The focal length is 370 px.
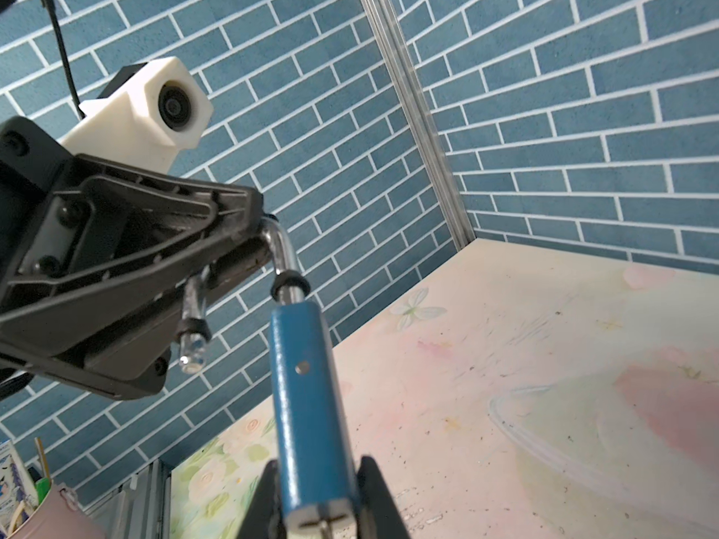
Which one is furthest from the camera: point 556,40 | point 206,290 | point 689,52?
point 556,40

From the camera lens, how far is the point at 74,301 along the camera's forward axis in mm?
87

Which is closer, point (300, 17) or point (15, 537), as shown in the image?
point (15, 537)

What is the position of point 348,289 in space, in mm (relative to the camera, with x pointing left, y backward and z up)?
(26, -757, -38)

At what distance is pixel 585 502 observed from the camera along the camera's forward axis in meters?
0.340

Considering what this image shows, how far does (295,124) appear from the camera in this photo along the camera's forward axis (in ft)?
2.139

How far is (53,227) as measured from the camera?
3.80 inches

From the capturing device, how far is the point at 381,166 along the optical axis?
2.436ft

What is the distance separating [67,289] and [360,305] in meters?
0.692

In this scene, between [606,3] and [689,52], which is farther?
[606,3]

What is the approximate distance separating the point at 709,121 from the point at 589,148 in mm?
124

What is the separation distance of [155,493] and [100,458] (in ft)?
0.421

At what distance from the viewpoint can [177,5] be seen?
53.7cm

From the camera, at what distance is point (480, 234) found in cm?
81.6

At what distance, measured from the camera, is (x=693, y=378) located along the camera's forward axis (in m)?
0.394

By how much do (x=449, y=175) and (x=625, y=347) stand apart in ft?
1.434

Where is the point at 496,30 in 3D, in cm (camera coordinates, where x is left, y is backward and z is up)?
(-18.5, -54.1, 31.1)

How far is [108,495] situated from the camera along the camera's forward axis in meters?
0.608

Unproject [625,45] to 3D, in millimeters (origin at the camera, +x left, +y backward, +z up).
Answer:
(-281, -436, 227)

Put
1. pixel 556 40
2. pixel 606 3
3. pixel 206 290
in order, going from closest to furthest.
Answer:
1. pixel 206 290
2. pixel 606 3
3. pixel 556 40

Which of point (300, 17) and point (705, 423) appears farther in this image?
point (300, 17)

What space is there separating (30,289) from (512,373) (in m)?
0.491

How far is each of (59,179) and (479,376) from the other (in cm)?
48.7
